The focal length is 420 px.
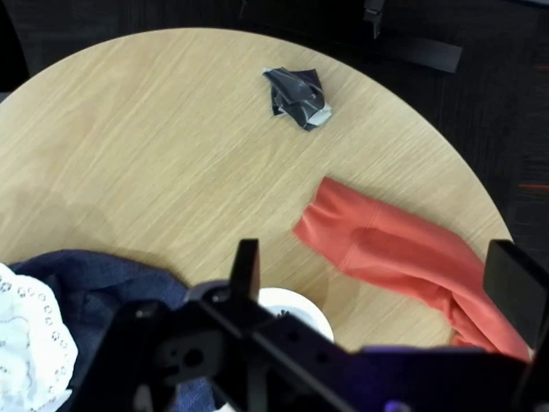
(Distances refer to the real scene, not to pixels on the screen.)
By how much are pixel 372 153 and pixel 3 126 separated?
0.517 meters

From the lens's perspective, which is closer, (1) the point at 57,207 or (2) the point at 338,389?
(2) the point at 338,389

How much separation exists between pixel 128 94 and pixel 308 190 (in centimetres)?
27.5

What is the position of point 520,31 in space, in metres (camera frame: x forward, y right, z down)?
(1.136, 0.681, -0.482)

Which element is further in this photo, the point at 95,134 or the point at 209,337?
the point at 95,134

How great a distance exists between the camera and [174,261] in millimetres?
598

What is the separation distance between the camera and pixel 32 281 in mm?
532

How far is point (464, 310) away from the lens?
1.637 feet

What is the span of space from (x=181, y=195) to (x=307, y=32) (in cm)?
80.6

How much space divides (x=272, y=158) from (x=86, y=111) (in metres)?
0.267

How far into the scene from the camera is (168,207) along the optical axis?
0.589 m

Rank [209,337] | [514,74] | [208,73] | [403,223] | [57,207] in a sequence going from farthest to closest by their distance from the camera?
[514,74] → [57,207] → [208,73] → [403,223] → [209,337]

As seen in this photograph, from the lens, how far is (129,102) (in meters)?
0.577

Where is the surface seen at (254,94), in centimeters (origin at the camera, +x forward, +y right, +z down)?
(54.5, -2.5, -14.5)

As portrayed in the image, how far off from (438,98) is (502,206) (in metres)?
0.370

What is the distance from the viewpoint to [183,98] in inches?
22.16

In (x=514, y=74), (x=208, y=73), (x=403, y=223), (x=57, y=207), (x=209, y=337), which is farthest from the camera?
(x=514, y=74)

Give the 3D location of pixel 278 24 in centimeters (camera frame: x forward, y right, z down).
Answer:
(120.4, 1.3, -51.8)

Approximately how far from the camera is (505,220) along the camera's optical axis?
1.207m

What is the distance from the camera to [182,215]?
58.7cm

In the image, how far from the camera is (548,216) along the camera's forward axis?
3.891 feet

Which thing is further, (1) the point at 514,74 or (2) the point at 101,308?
(1) the point at 514,74

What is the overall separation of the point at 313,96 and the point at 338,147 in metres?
0.077
